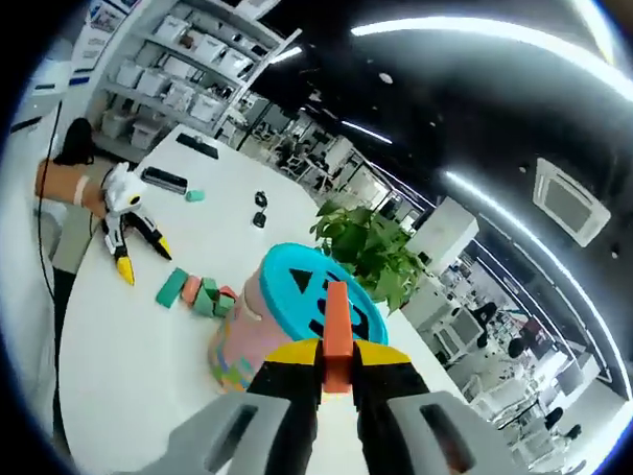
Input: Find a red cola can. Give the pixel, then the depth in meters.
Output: I can't find the red cola can in this picture.
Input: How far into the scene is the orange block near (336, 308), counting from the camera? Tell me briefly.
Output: Close to 0.13m.
